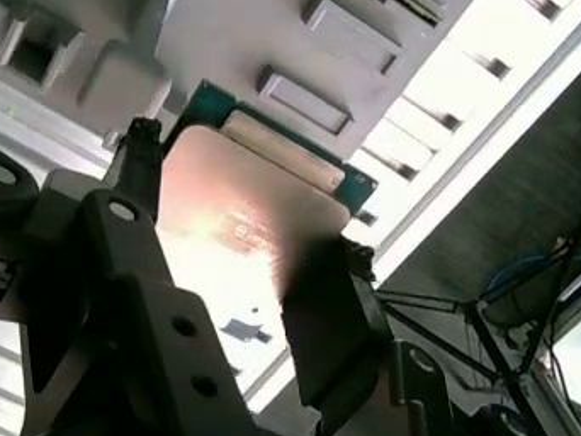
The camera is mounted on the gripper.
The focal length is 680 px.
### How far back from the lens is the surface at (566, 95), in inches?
54.0 inches

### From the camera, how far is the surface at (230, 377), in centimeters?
8.0 centimeters

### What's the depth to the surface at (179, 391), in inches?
2.9 inches

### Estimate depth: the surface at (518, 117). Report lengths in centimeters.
44.0 centimeters

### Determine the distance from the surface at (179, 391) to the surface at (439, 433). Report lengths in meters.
0.043 meters

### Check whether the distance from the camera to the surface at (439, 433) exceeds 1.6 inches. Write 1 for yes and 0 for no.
1

